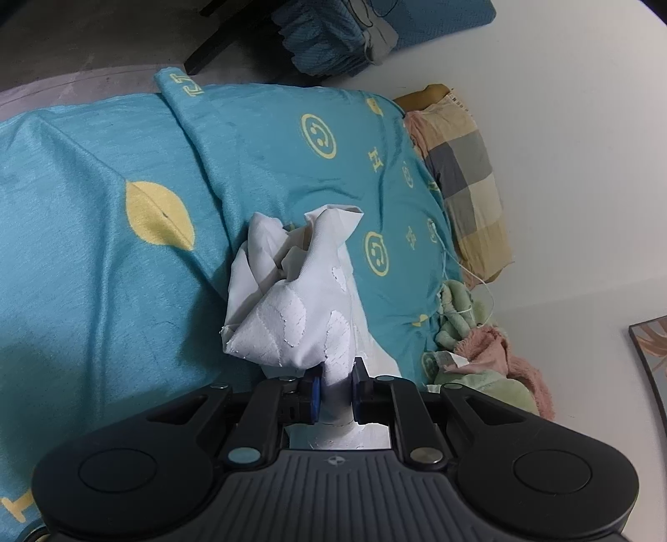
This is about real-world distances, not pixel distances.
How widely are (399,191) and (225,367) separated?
0.572 meters

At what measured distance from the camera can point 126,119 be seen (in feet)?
0.567

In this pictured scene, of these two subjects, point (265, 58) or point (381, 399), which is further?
point (265, 58)

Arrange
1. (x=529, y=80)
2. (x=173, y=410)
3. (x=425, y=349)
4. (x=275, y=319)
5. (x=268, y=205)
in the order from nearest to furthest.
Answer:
(x=173, y=410) → (x=275, y=319) → (x=268, y=205) → (x=425, y=349) → (x=529, y=80)

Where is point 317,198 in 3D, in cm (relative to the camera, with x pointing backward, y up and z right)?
(-35.9, 11.0, -2.3)

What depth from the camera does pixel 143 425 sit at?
6.3 centimetres

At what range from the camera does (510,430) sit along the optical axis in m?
0.063

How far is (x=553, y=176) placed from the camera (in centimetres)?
101.6

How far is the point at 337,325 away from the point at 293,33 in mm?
1027

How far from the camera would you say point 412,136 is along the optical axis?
2.846ft

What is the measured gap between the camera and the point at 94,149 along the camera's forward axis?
0.144 meters

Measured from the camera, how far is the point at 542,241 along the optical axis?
1.175m

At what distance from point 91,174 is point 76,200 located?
1.8 cm

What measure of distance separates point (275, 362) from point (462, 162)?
104.5 centimetres

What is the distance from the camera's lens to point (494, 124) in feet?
3.325

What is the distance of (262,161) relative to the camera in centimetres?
28.0

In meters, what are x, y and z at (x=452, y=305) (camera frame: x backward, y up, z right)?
(-0.863, -0.042, 0.339)

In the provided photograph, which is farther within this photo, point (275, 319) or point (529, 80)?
point (529, 80)

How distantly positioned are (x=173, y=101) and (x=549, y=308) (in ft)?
5.358

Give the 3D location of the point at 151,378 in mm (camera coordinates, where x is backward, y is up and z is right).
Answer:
(-158, -53, -111)

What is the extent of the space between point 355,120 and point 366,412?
567 millimetres

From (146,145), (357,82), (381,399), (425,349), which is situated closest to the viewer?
(381,399)

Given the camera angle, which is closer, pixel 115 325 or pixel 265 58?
pixel 115 325
